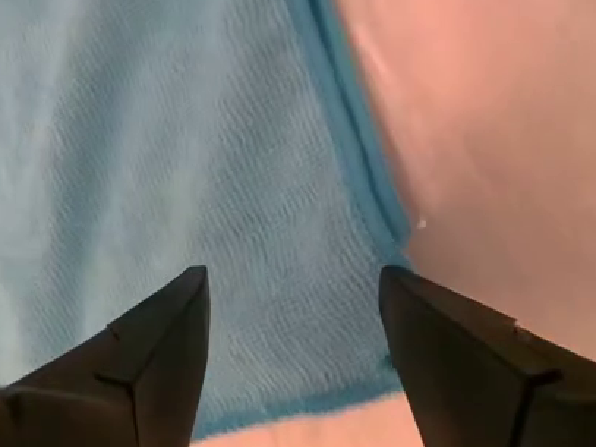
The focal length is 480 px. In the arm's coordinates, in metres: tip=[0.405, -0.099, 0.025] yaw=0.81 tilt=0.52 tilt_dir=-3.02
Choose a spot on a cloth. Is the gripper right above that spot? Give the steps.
Cloth: pixel (82, 128)
Going straight down, the gripper lands at: (329, 279)
Error right in the picture ≈ -0.095 m
Error up in the picture ≈ 0.049 m
Picture right, in the arm's axes = (cos(yaw), sin(yaw)) = (cos(0.81), sin(0.81)) = (0.689, 0.724)
Picture up, in the arm's axes = (-sin(yaw), cos(yaw)) = (-0.724, 0.689)
Move = error right × picture right + error up × picture up = -0.095 × (0.689, 0.724) + 0.049 × (-0.724, 0.689) = (-0.101, -0.035) m
Goal = tip + move = (0.405, -0.099) + (-0.101, -0.035) = (0.304, -0.134) m
Length of the move = √((-0.101)² + (-0.035)²) = 0.107 m
Lined up (within 0.02 m)? 0.107 ≥ 0.02, so no
